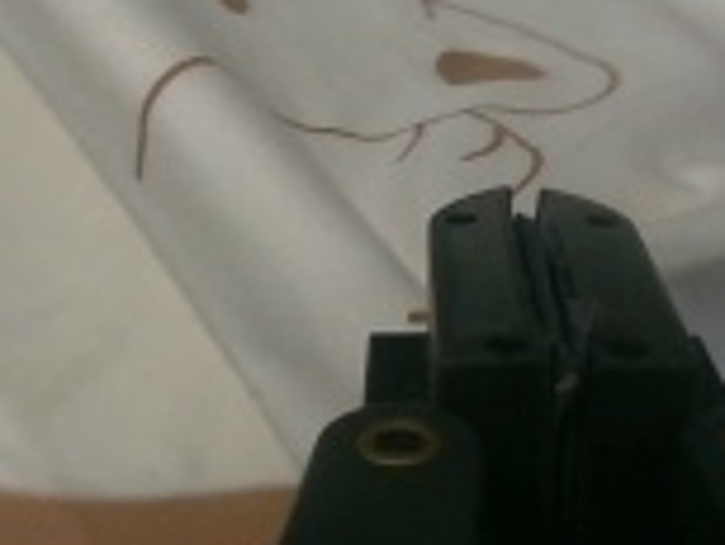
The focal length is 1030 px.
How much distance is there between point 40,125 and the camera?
0.228 meters

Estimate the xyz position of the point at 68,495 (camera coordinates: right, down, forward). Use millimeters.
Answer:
(-51, 39, 186)

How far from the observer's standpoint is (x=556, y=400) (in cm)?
8.1

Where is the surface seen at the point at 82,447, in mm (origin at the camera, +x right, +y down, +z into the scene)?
(-50, 32, 191)

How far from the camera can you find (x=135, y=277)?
20.8cm

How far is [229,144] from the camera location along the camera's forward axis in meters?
0.137

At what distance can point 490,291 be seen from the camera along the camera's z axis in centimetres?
8.8

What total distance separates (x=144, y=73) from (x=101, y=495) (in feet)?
0.265

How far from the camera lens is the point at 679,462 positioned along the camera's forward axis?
0.073 metres

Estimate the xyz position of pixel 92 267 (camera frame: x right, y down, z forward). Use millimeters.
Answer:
(-54, -1, 210)

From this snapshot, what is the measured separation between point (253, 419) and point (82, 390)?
0.108 ft

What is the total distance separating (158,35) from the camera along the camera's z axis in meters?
0.146

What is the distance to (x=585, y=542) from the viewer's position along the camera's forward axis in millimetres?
79

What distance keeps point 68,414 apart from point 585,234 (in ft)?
0.416

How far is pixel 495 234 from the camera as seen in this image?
3.87 inches

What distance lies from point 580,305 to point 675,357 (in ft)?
0.035
